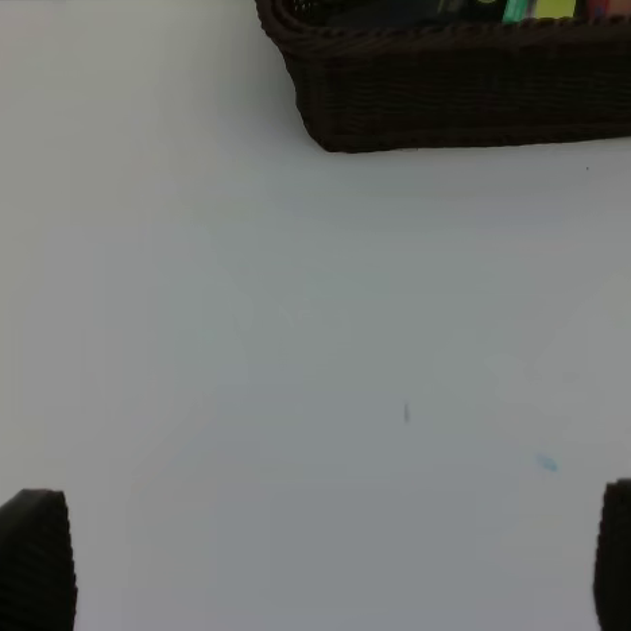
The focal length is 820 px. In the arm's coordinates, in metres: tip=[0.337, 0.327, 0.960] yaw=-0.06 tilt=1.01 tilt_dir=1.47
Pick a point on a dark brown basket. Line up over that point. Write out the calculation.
Dark brown basket: at (479, 85)
Spot straight below the gripper: below the image
Gap right in the image ≈ 0.114 m
Gap up in the image ≈ 0.340 m
Image right, in the arm's axes = (cos(yaw), sin(yaw)) = (cos(-0.06), sin(-0.06)) = (0.998, -0.060)
Image up, in the arm's axes = (-sin(yaw), cos(yaw)) = (0.060, 0.998)
Move = gap right × image right + gap up × image up = 0.114 × (0.998, -0.060) + 0.340 × (0.060, 0.998) = (0.134, 0.332) m
Goal = tip + move = (0.337, 0.327) + (0.134, 0.332) = (0.471, 0.659) m
Distance to move = √(0.134² + 0.332²) = 0.358 m
Lined up already (within 0.02 m)? 0.358 ≥ 0.02, so no
